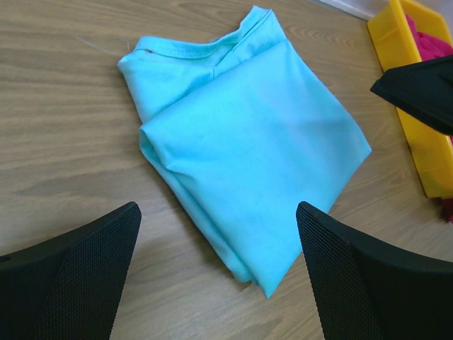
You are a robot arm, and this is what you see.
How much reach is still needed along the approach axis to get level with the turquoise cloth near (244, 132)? 115 mm.
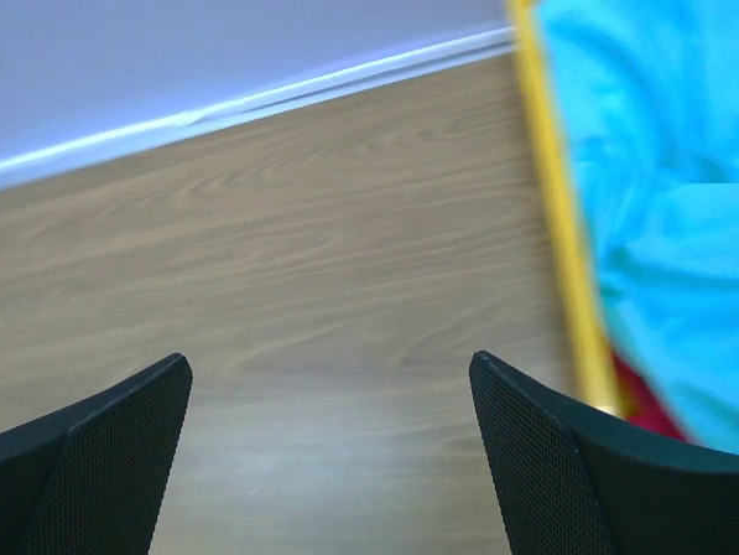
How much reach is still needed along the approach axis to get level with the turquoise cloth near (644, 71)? 205 mm.
